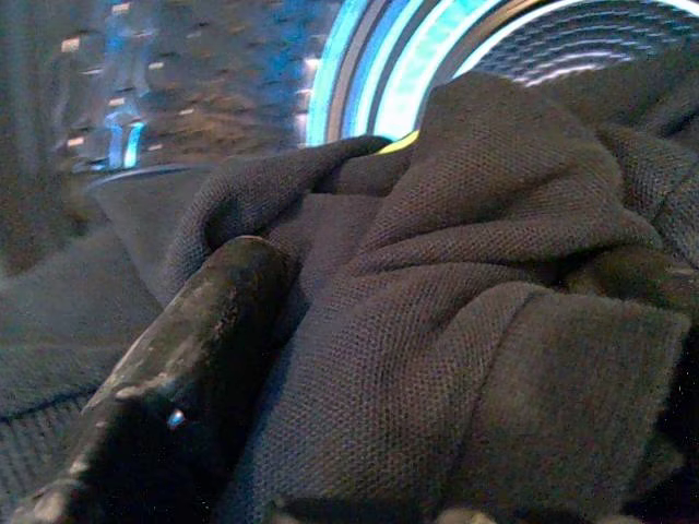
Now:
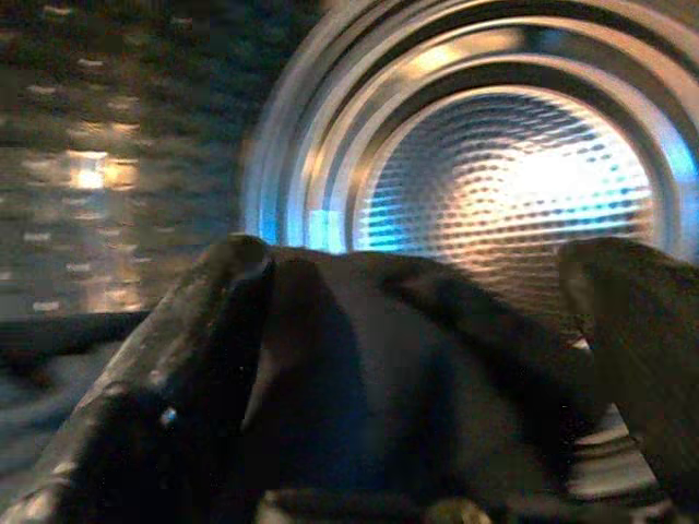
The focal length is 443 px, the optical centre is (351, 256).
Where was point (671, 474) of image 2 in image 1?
on the gripper
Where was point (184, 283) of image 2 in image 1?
on the gripper
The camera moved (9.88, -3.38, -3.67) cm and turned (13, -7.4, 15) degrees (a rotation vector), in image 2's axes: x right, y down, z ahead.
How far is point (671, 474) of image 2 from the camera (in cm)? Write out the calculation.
In image 1: it moves with the camera, so can't triangulate
Estimated depth ~ 6.8 cm
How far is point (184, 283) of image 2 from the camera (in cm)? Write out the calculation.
In image 1: it moves with the camera, so can't triangulate
Estimated depth ~ 6.9 cm
